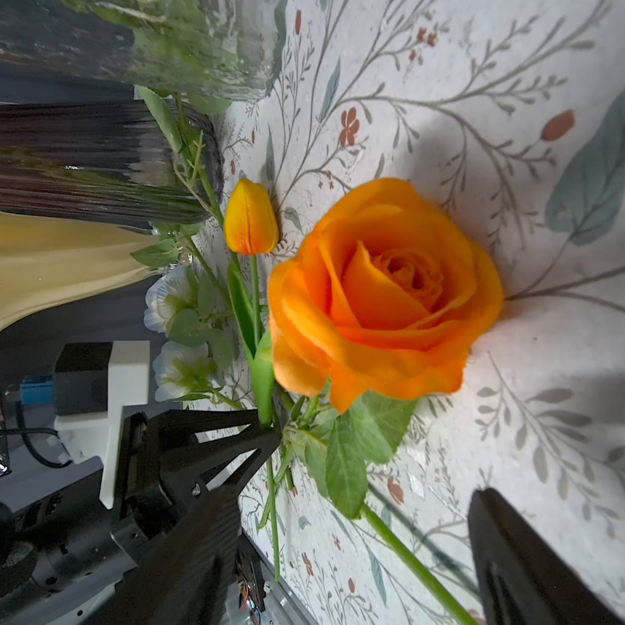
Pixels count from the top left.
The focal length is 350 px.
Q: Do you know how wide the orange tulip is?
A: Roughly 0.033 m.
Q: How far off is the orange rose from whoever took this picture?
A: Roughly 0.097 m.
